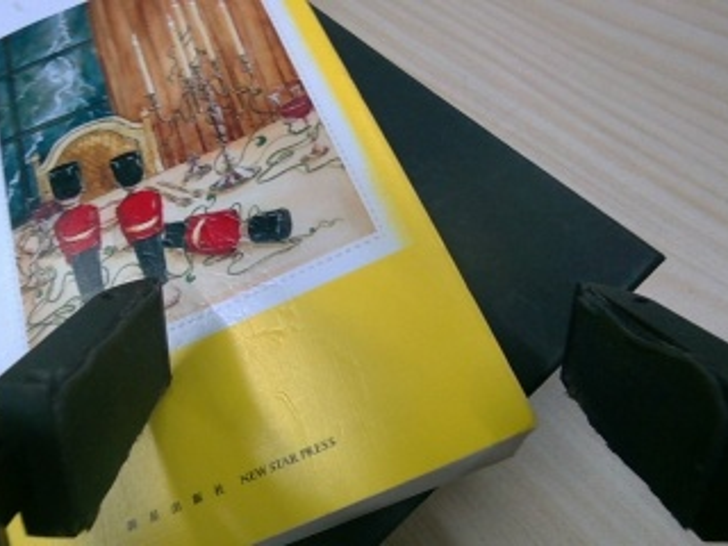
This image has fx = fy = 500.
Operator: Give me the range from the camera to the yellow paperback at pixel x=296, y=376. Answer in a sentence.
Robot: The yellow paperback at pixel x=296, y=376 appears at a camera distance of 89 millimeters.
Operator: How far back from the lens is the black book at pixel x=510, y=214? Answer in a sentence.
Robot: The camera's distance to the black book at pixel x=510, y=214 comes out to 125 millimeters.
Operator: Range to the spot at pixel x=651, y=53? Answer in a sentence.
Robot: The z-distance from the camera to the spot at pixel x=651, y=53 is 195 millimeters.
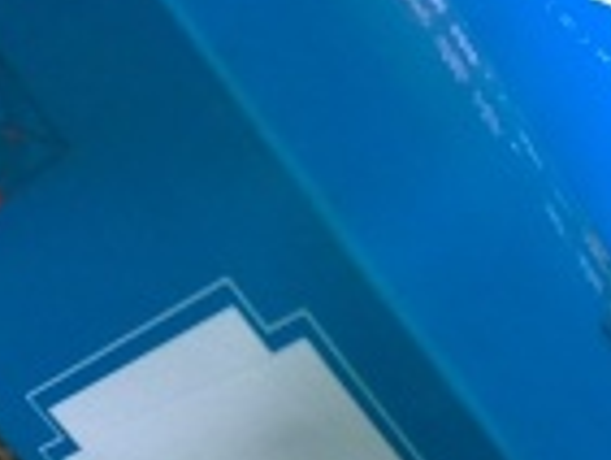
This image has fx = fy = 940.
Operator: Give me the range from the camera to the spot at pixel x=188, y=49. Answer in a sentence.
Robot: The spot at pixel x=188, y=49 appears at a camera distance of 51 millimeters.
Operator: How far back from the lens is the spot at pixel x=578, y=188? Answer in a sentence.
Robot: The camera's distance to the spot at pixel x=578, y=188 comes out to 121 millimeters.
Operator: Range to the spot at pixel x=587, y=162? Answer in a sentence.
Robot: The z-distance from the camera to the spot at pixel x=587, y=162 is 125 millimeters.
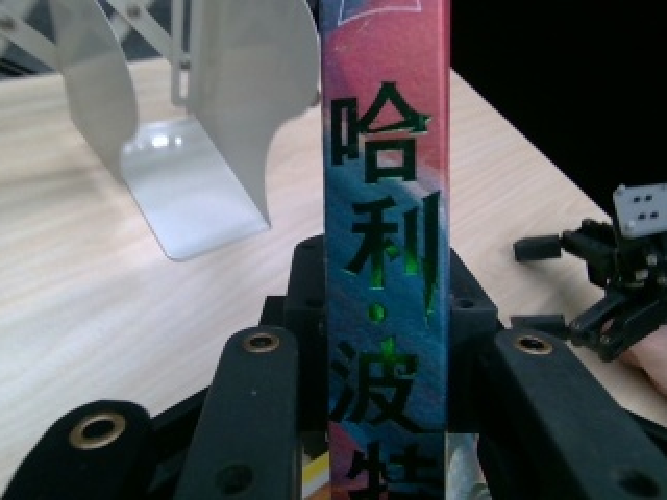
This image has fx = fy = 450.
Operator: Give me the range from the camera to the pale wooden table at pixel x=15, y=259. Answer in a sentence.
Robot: The pale wooden table at pixel x=15, y=259 appears at a camera distance of 290 millimeters.
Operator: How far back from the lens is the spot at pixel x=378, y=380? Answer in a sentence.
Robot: The camera's distance to the spot at pixel x=378, y=380 comes out to 72 millimeters.
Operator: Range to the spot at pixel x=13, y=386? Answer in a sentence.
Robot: The z-distance from the camera to the spot at pixel x=13, y=386 is 250 millimeters.
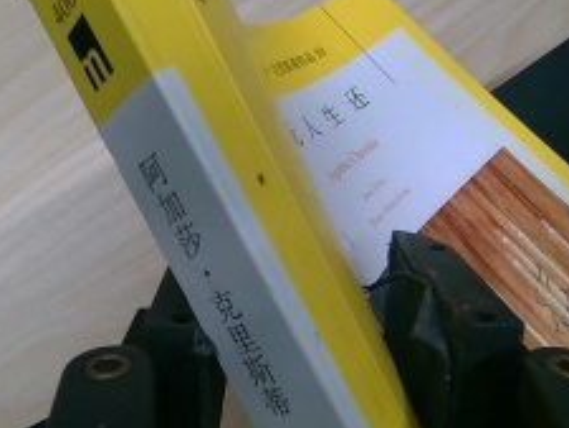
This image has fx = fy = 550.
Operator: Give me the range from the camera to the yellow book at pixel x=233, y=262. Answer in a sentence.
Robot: The yellow book at pixel x=233, y=262 appears at a camera distance of 70 millimeters.
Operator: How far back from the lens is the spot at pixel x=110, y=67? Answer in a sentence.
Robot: The camera's distance to the spot at pixel x=110, y=67 comes out to 69 millimeters.
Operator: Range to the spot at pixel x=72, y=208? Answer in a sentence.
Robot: The z-distance from the camera to the spot at pixel x=72, y=208 is 192 millimeters.
